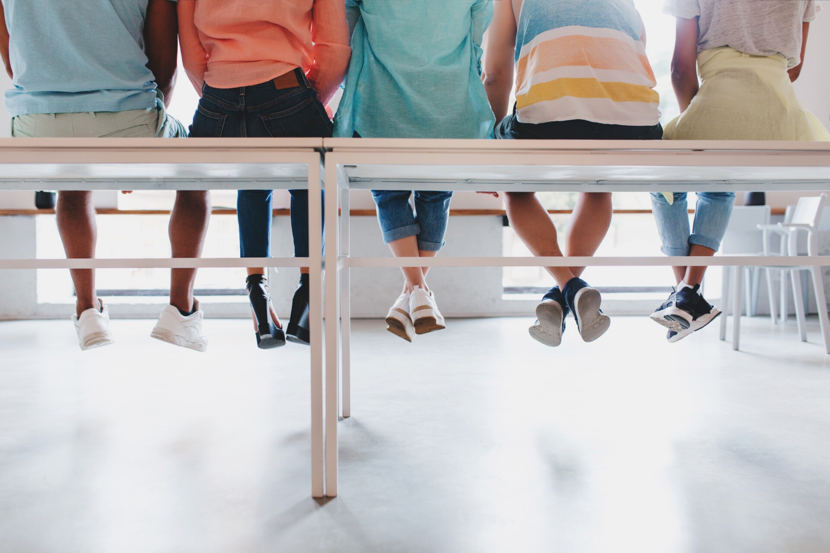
the table leg at (315, 326) length estimate: 76 centimeters.
